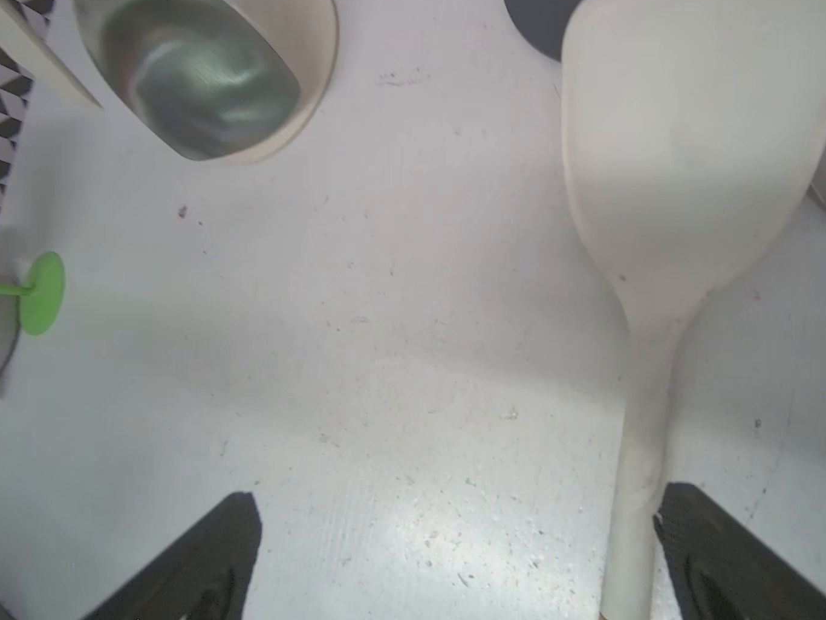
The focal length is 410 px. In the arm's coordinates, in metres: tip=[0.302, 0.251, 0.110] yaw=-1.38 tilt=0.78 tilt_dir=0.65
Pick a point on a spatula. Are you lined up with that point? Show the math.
Spatula: at (704, 114)
Where the gripper would land if lowered vertically: (524, 437)
Gap right in the picture ≈ 0.079 m
Gap up in the picture ≈ 0.121 m
Picture right, in the arm's axes = (cos(yaw), sin(yaw)) = (cos(-1.38), sin(-1.38)) = (0.190, -0.982)
Picture up, in the arm's axes = (-sin(yaw), cos(yaw)) = (0.982, 0.190)
Move = gap right × picture right + gap up × picture up = 0.079 × (0.190, -0.982) + 0.121 × (0.982, 0.190) = (0.134, -0.055) m
Goal = tip + move = (0.302, 0.251) + (0.134, -0.055) = (0.436, 0.196) m
Distance to move = √(0.134² + (-0.055)²) = 0.145 m
Lined up (within 0.02 m)? 0.145 ≥ 0.02, so no
